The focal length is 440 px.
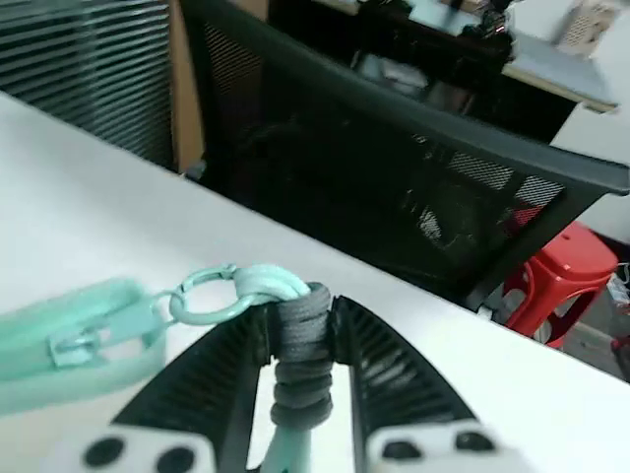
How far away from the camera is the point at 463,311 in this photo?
1.539 feet

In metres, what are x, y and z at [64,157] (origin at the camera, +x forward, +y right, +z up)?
(0.480, -0.280, 0.086)

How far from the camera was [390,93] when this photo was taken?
1.139 feet

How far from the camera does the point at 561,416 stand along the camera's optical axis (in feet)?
1.325

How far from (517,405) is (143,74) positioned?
1069 mm

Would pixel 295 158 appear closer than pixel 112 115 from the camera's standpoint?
Yes

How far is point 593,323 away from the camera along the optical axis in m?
1.632

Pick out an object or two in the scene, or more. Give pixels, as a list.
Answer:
- knotted cord (299, 360)
- slider (87, 340)
- ring (206, 292)

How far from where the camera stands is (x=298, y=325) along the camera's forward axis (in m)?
0.128

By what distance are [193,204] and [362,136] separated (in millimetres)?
199

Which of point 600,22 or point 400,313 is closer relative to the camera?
point 400,313

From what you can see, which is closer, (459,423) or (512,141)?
(459,423)

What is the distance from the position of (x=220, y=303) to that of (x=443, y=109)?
0.247 metres

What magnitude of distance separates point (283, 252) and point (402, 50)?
75.0cm

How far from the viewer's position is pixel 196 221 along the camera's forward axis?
1.515 ft

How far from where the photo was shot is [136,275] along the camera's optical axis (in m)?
0.391

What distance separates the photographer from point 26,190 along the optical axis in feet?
1.410

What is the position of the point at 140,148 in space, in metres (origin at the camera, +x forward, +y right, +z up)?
(1.179, -0.489, 0.234)
